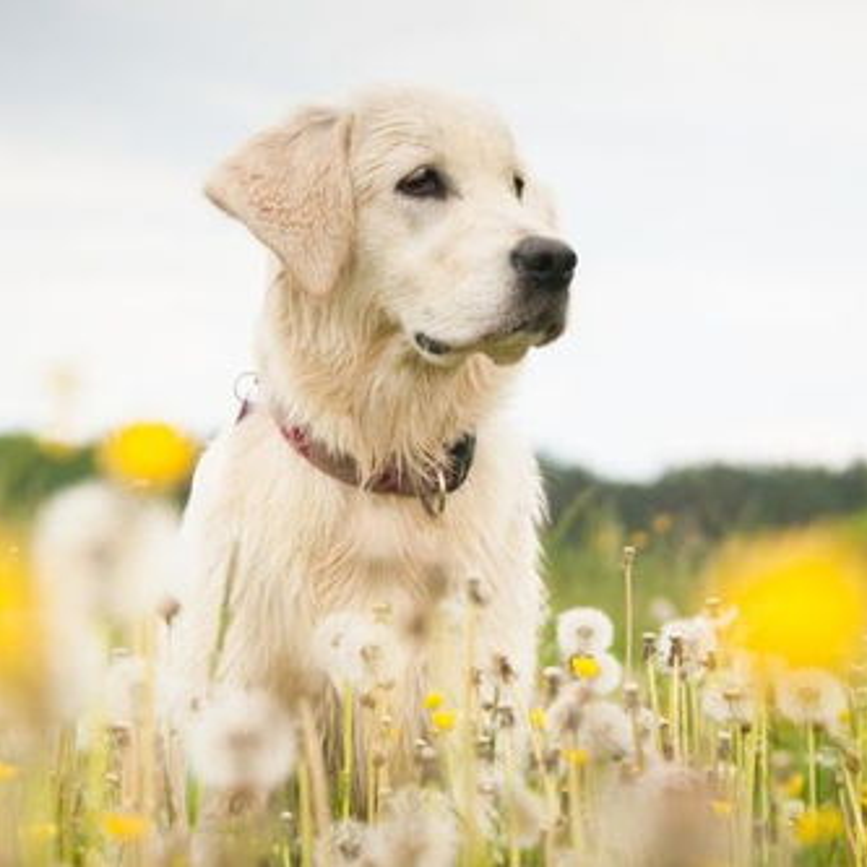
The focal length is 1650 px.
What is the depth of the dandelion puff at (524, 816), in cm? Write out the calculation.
Edge pixels: (518, 776), (527, 848)
True span ≈ 13.4 cm
Apparent span = √((527 - 518)² + (848 - 776)²) = 73 px
Depth = focal length · true span / apparent span = 1650 · 13.4 / 73 = 302.9 cm
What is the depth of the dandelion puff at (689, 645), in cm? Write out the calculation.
Edge pixels: (655, 645), (717, 645)
True span ≈ 14.0 cm
Apparent span = 717 - 655 = 62 px
Depth = focal length · true span / apparent span = 1650 · 14.0 / 62 = 372.6 cm
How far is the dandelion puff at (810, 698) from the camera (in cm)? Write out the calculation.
Edge pixels: (774, 698), (847, 698)
True span ≈ 15.8 cm
Apparent span = 847 - 774 = 73 px
Depth = focal length · true span / apparent span = 1650 · 15.8 / 73 = 357.1 cm
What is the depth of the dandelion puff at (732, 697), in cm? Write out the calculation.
Edge pixels: (701, 698), (756, 698)
True span ≈ 12.7 cm
Apparent span = 756 - 701 = 55 px
Depth = focal length · true span / apparent span = 1650 · 12.7 / 55 = 381.0 cm
